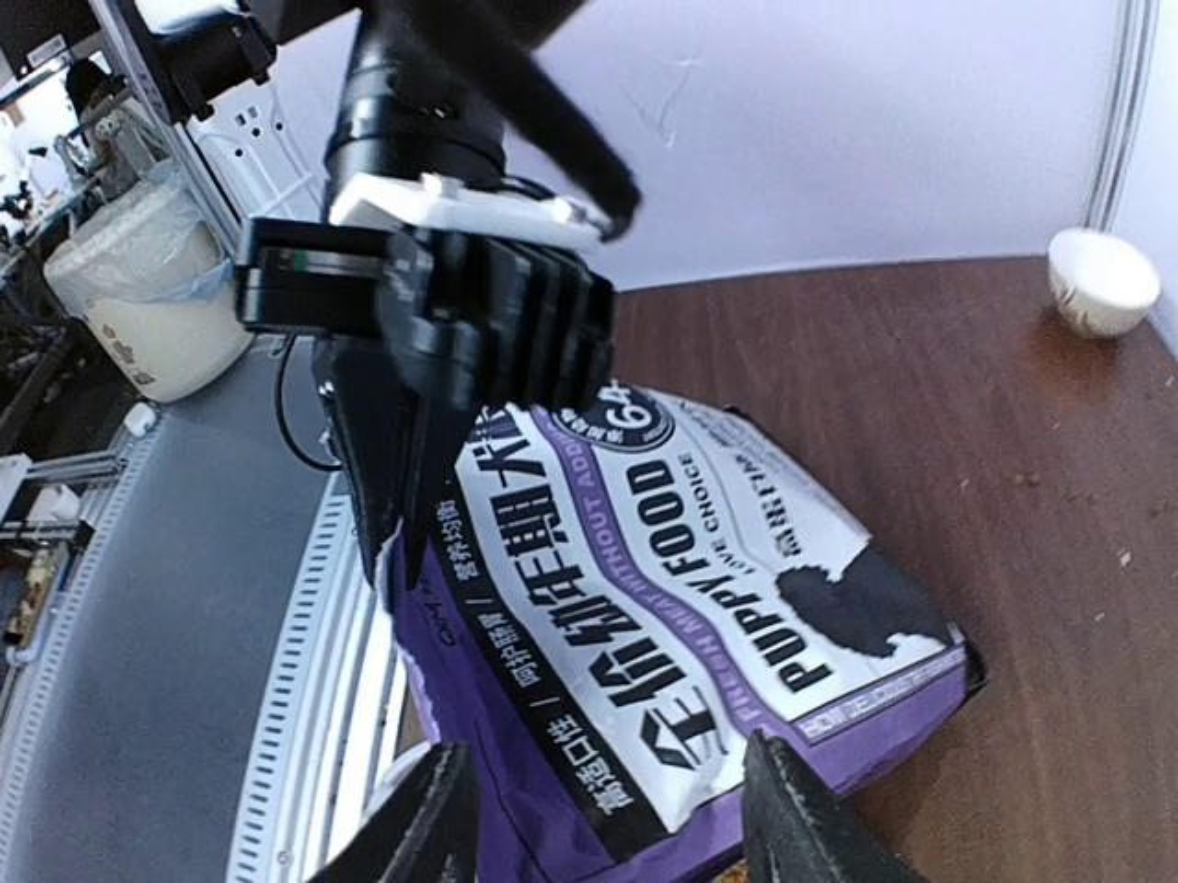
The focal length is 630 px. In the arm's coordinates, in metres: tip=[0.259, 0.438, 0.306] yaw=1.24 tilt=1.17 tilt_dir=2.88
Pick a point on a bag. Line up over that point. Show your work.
Bag: pixel (645, 593)
Going straight down, the gripper lands at: (653, 827)
Offset right in the image ≈ -0.002 m
Offset up in the image ≈ 0.095 m
Image right, in the arm's axes = (cos(yaw), sin(yaw)) = (cos(1.24), sin(1.24)) = (0.325, 0.946)
Image up, in the arm's axes = (-sin(yaw), cos(yaw)) = (-0.946, 0.325)
Move = offset right * image right + offset up * image up = -0.002 * (0.325, 0.946) + 0.095 * (-0.946, 0.325) = (-0.091, 0.029) m
Goal = tip + move = (0.259, 0.438) + (-0.091, 0.029) = (0.168, 0.467) m
Distance to move = sqrt((-0.091)^2 + 0.029^2) = 0.096 m
Lined up to begin with (within 0.02 m)? 0.096 >= 0.02, so no
